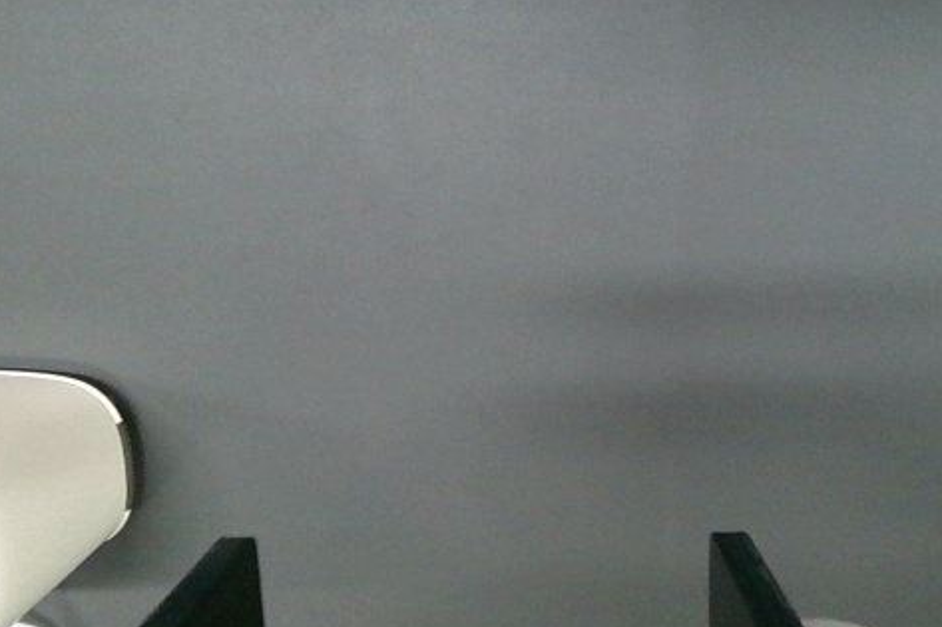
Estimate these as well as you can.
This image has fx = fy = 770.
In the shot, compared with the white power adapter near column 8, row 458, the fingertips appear lower.
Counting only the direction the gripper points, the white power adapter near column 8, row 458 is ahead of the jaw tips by 291 millimetres.
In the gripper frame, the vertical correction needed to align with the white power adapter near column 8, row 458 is 63 millimetres down.
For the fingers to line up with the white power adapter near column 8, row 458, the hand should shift 307 millimetres to the left.
